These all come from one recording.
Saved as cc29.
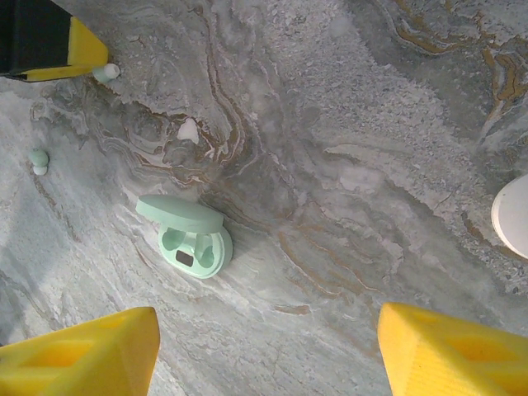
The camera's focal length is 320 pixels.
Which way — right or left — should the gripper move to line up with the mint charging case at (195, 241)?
left
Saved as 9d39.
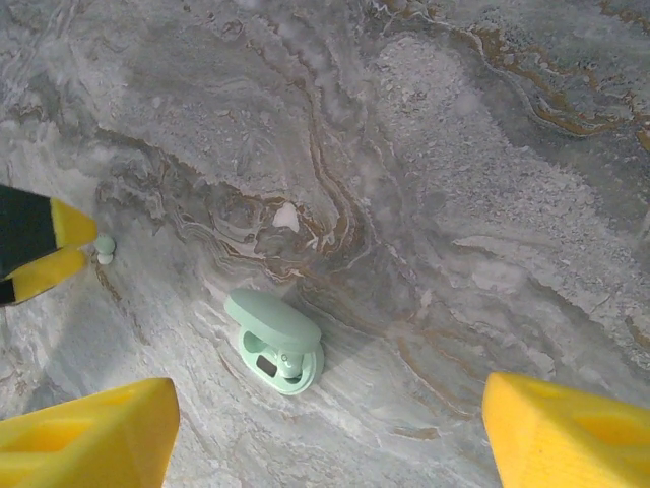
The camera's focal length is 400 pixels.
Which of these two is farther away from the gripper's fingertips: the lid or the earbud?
earbud
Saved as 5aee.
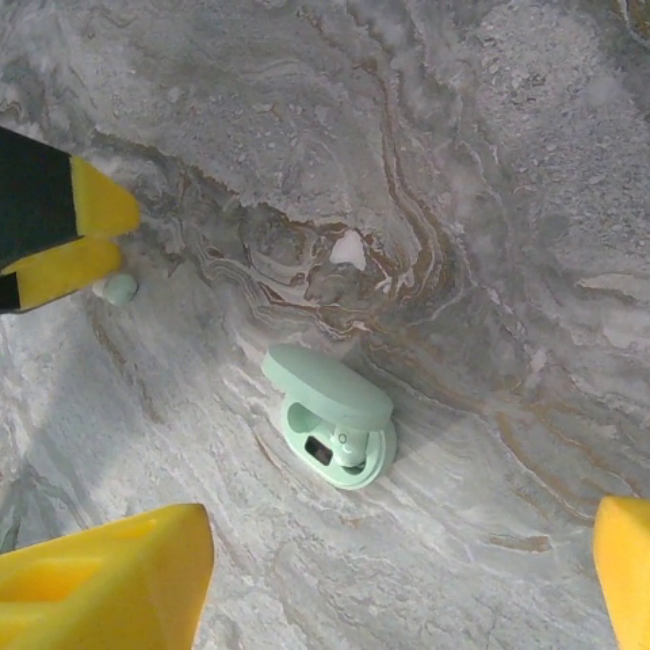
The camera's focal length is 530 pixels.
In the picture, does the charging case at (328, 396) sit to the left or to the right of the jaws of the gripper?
left
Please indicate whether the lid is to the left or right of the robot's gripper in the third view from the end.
left
